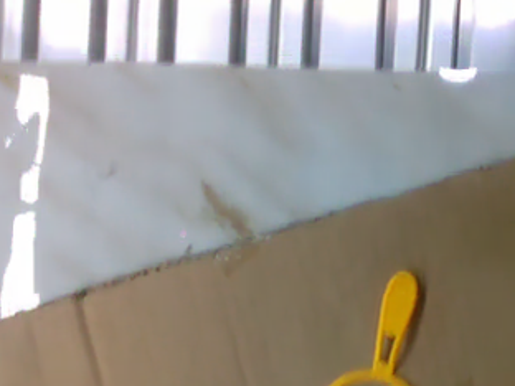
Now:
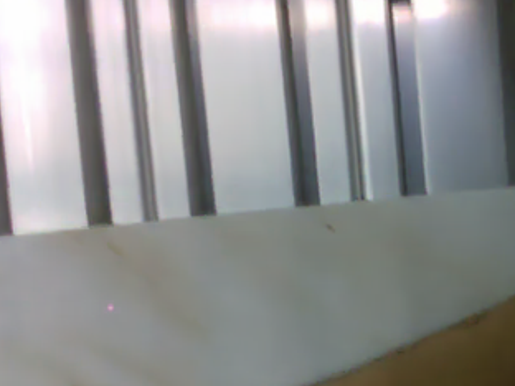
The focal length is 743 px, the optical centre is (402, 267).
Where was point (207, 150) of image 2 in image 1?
[316, 23]
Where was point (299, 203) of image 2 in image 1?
[378, 66]
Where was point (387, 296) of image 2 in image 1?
[429, 143]
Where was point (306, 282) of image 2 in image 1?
[373, 126]
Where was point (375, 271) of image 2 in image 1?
[424, 124]
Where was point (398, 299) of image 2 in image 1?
[437, 146]
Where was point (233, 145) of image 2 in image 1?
[336, 21]
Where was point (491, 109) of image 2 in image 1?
out of view
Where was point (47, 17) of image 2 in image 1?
out of view
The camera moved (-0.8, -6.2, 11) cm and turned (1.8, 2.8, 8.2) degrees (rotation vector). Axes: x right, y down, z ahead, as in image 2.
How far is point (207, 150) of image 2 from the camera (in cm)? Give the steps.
In image 1: (316, 23)
Lens distortion: small
Without the rotation = (316, 23) rotated by (-1.8, -2.8, -8.2) degrees = (248, 64)
Parallax in y = 64 − 150 = -86 px
Pixels from centre = 64 − 267 = -203 px
Depth = (focal length × move down − pixels from centre × move ahead) / parallax = (743 × (-6.2) − (-203) × 11) / (-86) = (-4606.6 − (-2233)) / (-86) = -2373.6 / (-86) = 27.6 cm
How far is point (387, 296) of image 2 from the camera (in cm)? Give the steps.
In image 1: (429, 143)
Lens distortion: small
Without the rotation = (429, 143) rotated by (-1.8, -2.8, -8.2) degrees = (377, 167)
Parallax in y = 167 − 296 = -129 px
Pixels from centre = 167 − 267 = -100 px
Depth = (focal length × move down − pixels from centre × move ahead) / parallax = (743 × (-6.2) − (-100) × 11) / (-129) = (-4606.6 − (-1100)) / (-129) = -3506.6 / (-129) = 27.2 cm
